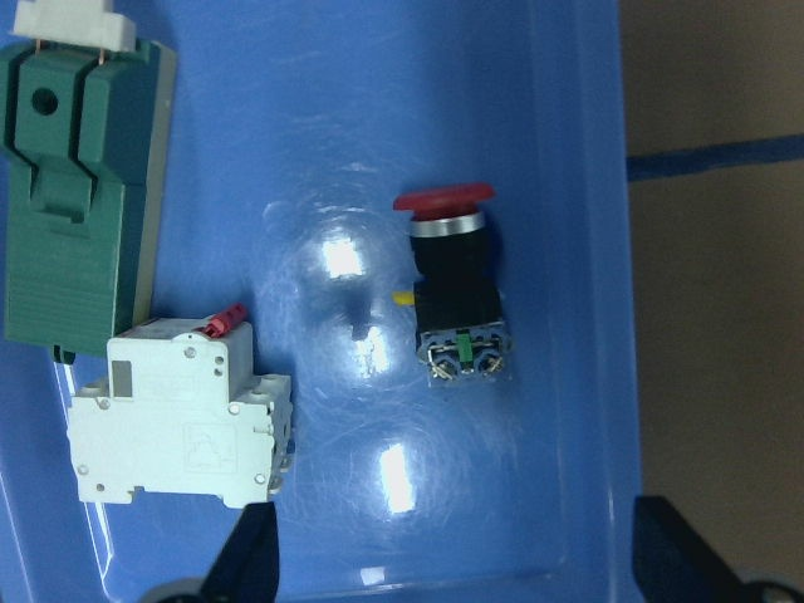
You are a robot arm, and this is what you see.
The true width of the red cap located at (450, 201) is 11 mm.
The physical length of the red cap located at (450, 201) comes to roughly 36 mm.
